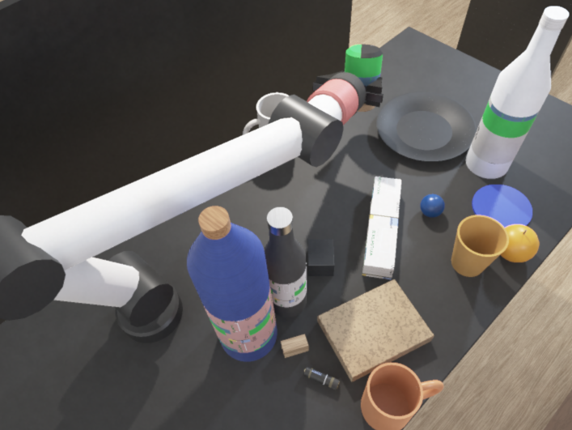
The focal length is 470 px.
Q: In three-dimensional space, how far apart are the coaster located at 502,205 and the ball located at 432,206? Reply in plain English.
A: My estimate is 0.135 meters.
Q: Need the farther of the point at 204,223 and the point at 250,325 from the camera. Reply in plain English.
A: Looks like the point at 250,325.
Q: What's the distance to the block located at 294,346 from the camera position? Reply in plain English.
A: It's about 0.682 meters away.
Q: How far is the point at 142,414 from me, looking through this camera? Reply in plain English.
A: I'd estimate 0.659 meters.
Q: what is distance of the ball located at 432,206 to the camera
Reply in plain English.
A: Maybe 0.796 meters.
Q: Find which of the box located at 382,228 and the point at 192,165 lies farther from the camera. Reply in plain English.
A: Farther: the box located at 382,228
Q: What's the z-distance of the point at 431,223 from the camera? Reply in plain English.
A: I'd say 0.819 meters.
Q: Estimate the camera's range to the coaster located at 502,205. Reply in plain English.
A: Looks like 0.829 meters.
